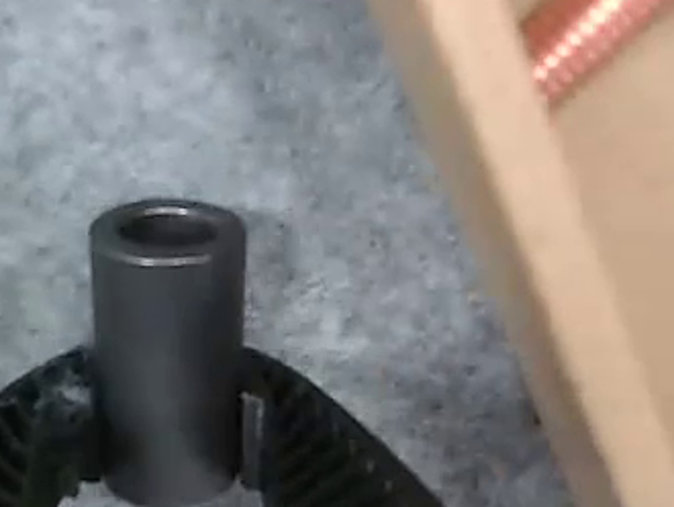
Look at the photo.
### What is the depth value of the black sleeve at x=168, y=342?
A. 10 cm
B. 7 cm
A

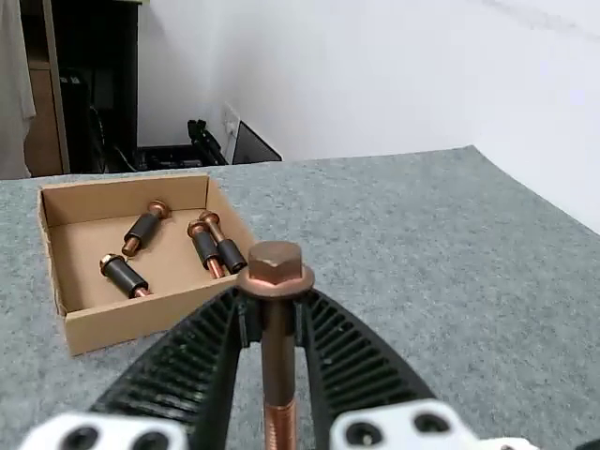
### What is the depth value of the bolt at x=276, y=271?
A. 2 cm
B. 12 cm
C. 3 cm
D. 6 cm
B

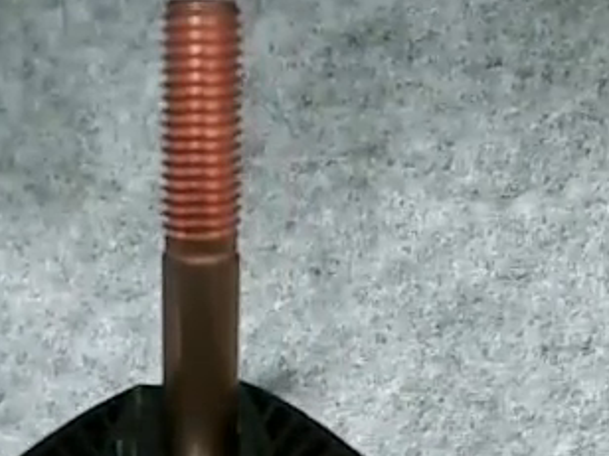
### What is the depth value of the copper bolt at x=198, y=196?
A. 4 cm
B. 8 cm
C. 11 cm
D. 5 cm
C

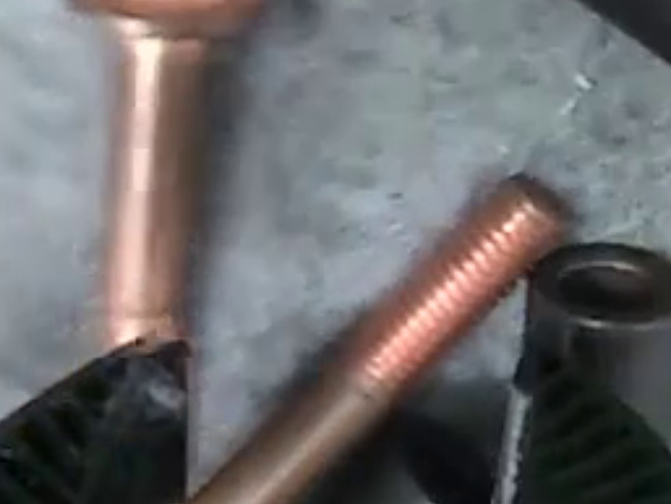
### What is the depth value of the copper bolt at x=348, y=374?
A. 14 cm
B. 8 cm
A

